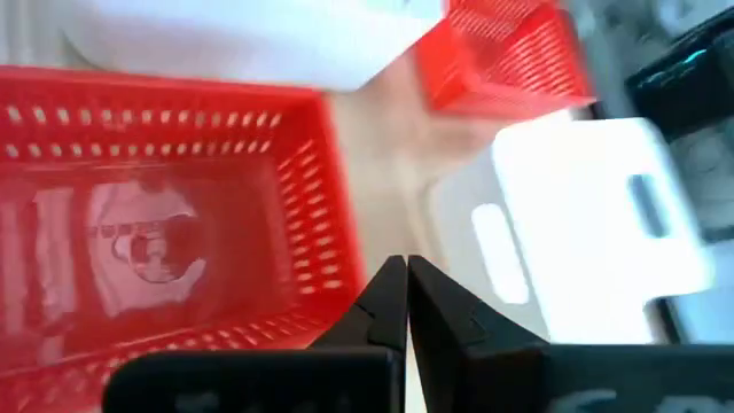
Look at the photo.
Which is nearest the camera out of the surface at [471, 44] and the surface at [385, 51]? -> The surface at [385, 51].
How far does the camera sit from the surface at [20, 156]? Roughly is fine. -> ~162 mm.
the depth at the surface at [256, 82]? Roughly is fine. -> ~224 mm.
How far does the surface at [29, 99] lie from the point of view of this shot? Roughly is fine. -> ~139 mm.
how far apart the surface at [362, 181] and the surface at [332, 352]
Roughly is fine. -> ~214 mm.
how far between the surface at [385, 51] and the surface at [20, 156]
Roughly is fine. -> ~185 mm.
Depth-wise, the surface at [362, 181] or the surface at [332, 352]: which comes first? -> The surface at [332, 352].
